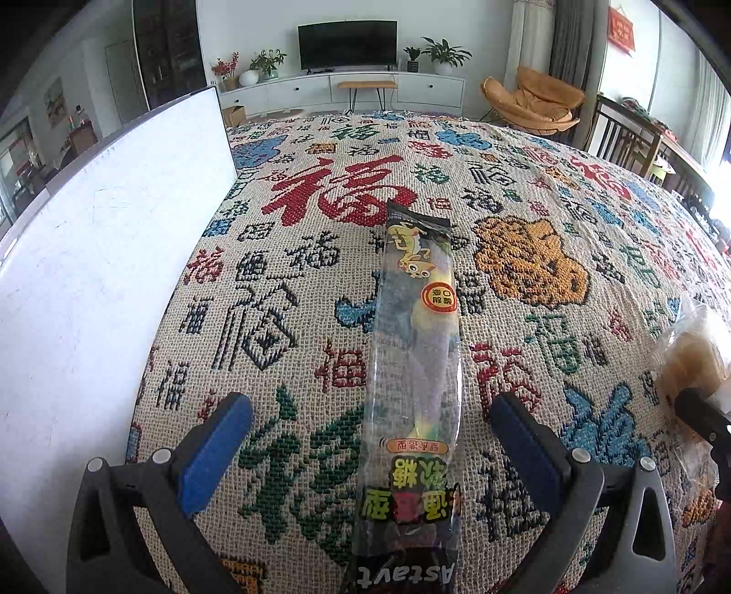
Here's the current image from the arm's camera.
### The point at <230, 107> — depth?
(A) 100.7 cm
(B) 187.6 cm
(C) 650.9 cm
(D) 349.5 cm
(B) 187.6 cm

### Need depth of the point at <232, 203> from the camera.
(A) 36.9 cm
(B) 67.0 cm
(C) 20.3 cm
(C) 20.3 cm

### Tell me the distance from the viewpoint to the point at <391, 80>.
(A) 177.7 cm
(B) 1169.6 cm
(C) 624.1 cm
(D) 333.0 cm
(A) 177.7 cm

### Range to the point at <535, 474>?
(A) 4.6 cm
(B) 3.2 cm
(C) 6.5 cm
(C) 6.5 cm

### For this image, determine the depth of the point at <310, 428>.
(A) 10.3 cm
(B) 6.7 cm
(A) 10.3 cm

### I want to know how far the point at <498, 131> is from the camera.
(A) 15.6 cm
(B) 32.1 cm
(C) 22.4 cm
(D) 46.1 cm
(B) 32.1 cm

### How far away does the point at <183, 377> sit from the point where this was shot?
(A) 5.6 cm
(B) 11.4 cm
(B) 11.4 cm

